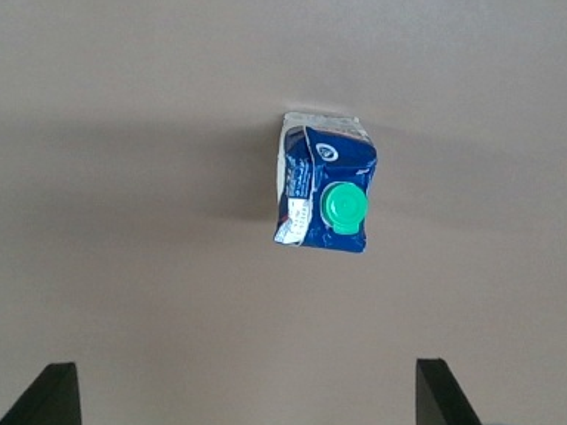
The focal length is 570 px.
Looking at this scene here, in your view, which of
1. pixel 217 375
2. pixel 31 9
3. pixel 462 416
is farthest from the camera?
pixel 217 375

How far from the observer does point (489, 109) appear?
22.36 inches

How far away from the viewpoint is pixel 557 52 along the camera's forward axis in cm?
55.1

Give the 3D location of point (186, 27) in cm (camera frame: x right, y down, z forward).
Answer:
(-9.6, -18.3, 55.1)

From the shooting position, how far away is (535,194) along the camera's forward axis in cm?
59.1

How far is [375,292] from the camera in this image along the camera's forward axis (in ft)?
2.052

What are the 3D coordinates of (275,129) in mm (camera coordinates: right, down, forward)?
(-8, -86, 579)

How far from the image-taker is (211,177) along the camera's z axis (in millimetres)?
594

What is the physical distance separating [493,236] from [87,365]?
46.7cm

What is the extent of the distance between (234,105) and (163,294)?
22.0 cm

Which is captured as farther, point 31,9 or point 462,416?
point 31,9

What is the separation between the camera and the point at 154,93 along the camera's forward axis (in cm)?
57.1

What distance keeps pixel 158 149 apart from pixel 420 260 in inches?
11.75

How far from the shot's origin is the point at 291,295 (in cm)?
62.9

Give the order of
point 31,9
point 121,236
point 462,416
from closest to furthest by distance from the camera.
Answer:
point 462,416
point 31,9
point 121,236

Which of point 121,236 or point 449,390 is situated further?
point 121,236

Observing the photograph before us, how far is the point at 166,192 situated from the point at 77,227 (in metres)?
0.104

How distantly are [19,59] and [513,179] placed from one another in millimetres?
518

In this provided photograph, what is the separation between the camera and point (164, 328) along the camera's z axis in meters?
0.642

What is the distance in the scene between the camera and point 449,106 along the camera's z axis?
1.865 ft

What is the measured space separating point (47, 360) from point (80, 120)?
27.7 cm

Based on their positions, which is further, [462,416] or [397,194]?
[397,194]

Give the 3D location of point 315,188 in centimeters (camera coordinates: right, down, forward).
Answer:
(2.2, -1.7, 39.1)
